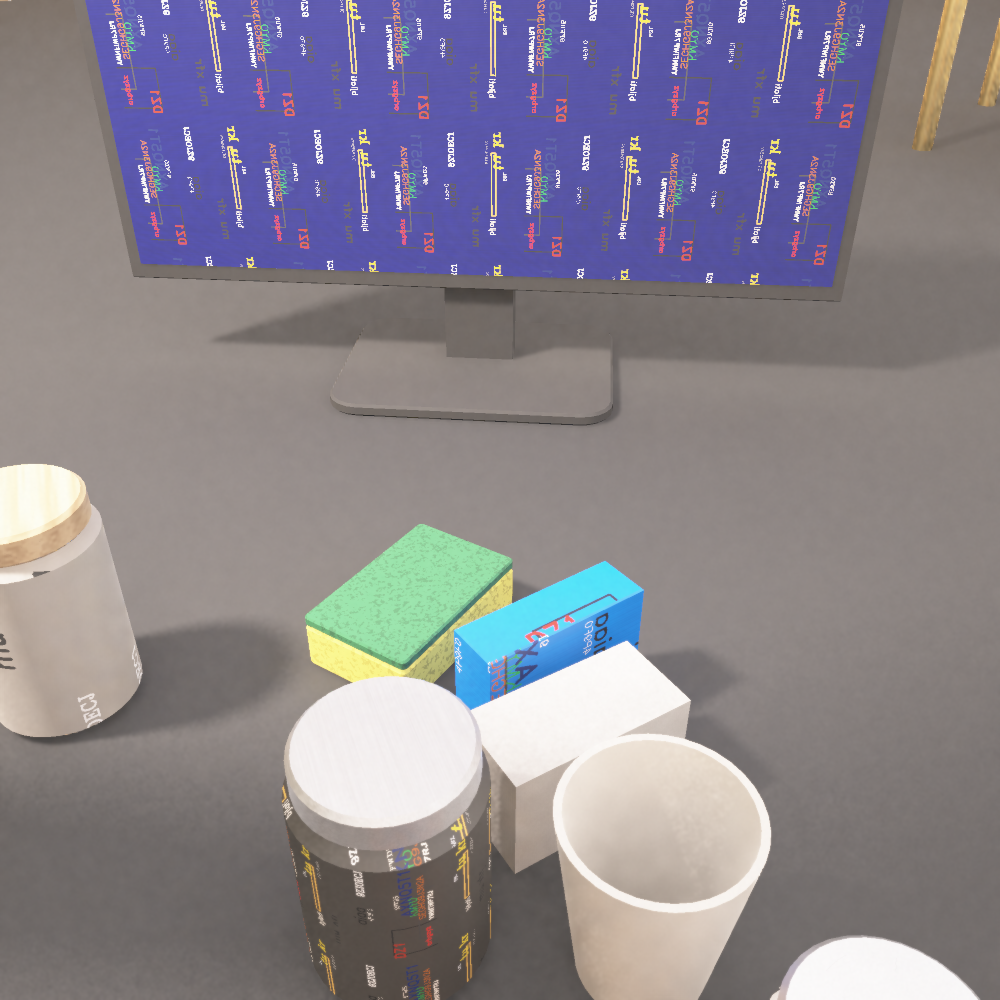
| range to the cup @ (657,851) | 378 millimeters |
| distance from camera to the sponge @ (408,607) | 498 millimeters |
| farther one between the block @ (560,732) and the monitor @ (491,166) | the monitor |
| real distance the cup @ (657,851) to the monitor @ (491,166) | 505 millimeters |
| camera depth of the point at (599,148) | 689 millimeters |
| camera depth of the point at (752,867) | 310 millimeters |
